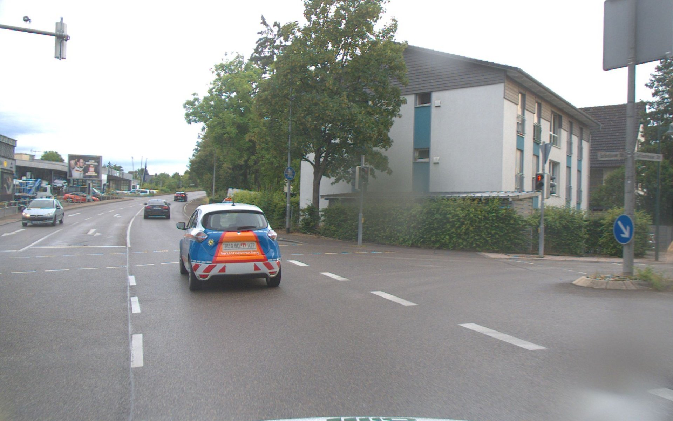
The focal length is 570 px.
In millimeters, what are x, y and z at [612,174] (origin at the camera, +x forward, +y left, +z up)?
(43261, -20678, 2408)

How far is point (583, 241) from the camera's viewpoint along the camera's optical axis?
23308 millimetres

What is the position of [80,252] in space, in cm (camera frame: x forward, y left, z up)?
(1841, 850, -140)

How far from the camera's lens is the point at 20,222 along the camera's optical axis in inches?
1358

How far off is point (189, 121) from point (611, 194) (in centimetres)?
3868

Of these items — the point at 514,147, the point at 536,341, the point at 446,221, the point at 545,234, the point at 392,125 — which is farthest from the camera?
the point at 514,147

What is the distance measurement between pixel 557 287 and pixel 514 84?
763 inches

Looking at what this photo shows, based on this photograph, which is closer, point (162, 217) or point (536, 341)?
point (536, 341)

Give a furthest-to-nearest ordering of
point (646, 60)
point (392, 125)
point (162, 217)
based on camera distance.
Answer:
point (162, 217), point (392, 125), point (646, 60)

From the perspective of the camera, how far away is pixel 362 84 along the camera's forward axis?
2710 cm

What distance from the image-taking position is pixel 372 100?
97.0 feet

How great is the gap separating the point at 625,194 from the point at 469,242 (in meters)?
26.3

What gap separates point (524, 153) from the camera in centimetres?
3024

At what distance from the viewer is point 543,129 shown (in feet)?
107

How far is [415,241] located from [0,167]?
155ft

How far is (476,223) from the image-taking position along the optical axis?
74.7 ft

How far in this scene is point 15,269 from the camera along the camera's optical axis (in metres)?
13.4

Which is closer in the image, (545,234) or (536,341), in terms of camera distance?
(536,341)

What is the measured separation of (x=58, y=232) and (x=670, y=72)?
42.9m

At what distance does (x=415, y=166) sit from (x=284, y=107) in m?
7.65

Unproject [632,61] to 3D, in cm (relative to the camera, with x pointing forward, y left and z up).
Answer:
(1198, -615, 293)

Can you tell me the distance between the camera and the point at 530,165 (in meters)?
31.0
